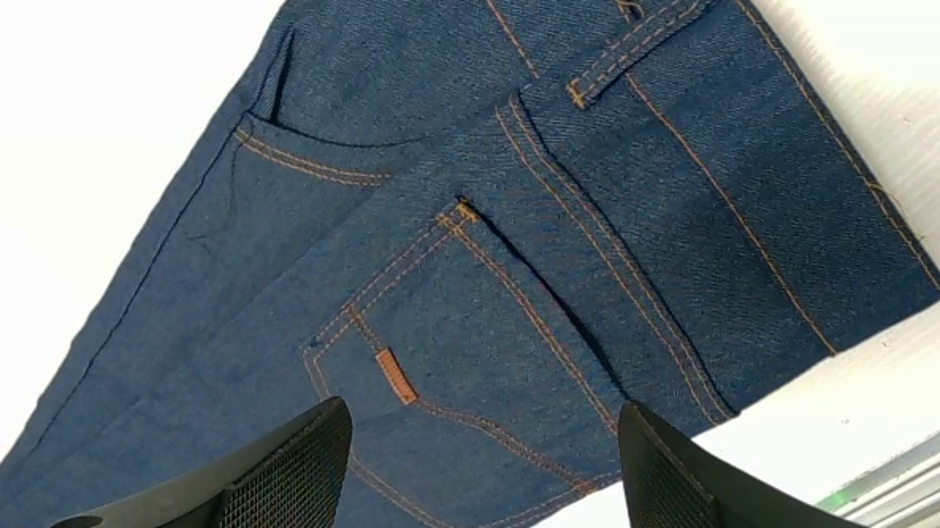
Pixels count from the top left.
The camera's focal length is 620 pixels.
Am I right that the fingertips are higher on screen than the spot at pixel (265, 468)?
yes
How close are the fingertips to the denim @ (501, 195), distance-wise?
4.7 inches
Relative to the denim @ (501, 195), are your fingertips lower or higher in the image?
lower
